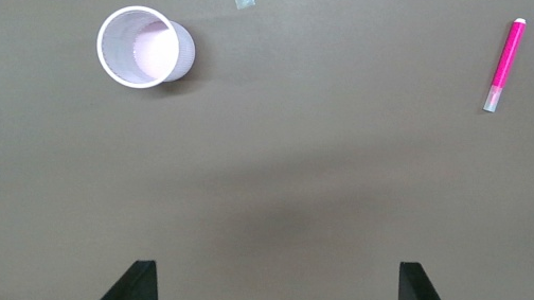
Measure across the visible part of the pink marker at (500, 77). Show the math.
Actual size ≈ 13.0 cm
Edges: (489, 110), (521, 18)
Apparent size = √((521 - 489)² + (110 - 18)²) = 97 px
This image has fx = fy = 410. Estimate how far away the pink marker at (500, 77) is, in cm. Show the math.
Depth = focal length · actual size / apparent size = 410 · 13.0 / 97 = 54.9 cm
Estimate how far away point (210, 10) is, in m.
0.535
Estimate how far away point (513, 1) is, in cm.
54.9
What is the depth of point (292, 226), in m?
0.585
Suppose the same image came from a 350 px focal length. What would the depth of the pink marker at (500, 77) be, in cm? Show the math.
Depth = focal length · actual size / apparent size = 350 · 13.0 / 97 = 46.9 cm
